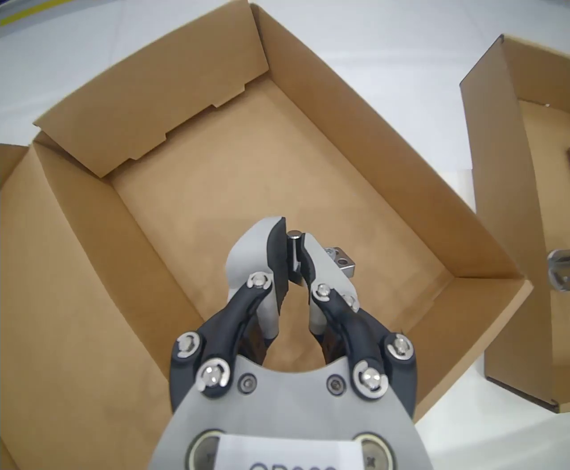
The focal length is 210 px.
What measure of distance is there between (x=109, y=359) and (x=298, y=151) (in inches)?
9.12

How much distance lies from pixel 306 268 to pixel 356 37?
36.6 cm

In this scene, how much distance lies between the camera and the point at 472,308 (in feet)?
0.514

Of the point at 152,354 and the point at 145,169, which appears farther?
the point at 145,169

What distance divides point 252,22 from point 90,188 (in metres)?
0.220

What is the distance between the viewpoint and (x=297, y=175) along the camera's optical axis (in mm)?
221

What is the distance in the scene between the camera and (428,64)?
0.895ft

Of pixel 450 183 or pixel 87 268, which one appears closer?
pixel 87 268

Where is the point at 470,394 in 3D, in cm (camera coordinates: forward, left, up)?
(17.6, -17.4, -14.5)

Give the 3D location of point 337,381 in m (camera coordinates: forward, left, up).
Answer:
(0.062, -0.017, -0.043)

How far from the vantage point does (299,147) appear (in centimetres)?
22.9

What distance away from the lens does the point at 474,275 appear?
0.581ft

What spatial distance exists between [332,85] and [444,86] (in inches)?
7.83

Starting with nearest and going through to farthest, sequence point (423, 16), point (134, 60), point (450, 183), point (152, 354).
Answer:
1. point (152, 354)
2. point (134, 60)
3. point (450, 183)
4. point (423, 16)

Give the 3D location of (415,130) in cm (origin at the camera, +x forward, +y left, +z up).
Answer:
(24.2, -15.8, 12.4)

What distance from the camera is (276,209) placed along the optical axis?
21.0cm

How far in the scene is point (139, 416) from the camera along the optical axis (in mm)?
114

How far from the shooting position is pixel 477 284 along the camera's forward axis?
171 millimetres

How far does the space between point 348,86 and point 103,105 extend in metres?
0.207

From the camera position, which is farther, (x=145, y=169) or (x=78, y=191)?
(x=145, y=169)

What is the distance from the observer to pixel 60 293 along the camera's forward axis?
0.128 m

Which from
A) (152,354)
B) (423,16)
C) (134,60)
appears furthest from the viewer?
(423,16)

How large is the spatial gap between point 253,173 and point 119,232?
0.134 metres
